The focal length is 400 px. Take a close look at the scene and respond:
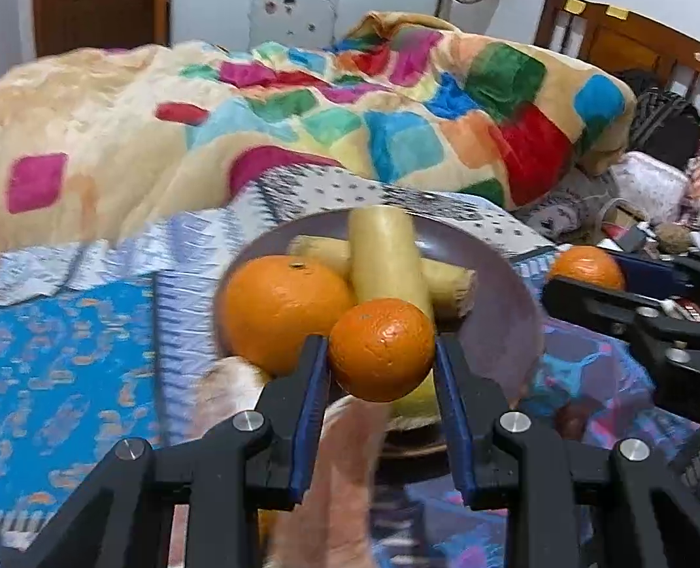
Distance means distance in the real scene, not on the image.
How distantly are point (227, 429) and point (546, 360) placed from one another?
0.21 meters

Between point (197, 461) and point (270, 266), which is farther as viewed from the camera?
point (270, 266)

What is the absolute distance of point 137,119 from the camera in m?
0.45

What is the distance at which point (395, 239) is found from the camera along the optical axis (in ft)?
0.67

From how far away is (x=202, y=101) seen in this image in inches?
22.92

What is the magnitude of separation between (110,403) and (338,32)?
6.779ft

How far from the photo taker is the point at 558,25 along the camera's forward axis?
122.3cm

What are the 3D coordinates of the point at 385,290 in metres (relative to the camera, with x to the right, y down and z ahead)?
(0.017, 0.003, 0.192)

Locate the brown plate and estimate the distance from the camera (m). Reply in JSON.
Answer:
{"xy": [504, 300], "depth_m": 0.247}

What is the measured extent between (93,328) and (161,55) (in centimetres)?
76.5

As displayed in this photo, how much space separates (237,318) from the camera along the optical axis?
0.582ft

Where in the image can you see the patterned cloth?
[23,378]

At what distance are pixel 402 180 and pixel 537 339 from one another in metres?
0.35

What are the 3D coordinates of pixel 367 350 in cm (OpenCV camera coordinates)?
(0.5, 1.9, 11.4)

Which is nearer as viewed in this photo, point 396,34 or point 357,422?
point 357,422

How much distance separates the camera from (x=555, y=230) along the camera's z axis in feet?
2.12

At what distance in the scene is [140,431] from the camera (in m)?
0.18

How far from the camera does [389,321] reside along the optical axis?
0.383ft

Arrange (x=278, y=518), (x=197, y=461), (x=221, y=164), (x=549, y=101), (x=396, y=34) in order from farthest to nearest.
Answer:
(x=396, y=34)
(x=549, y=101)
(x=221, y=164)
(x=278, y=518)
(x=197, y=461)
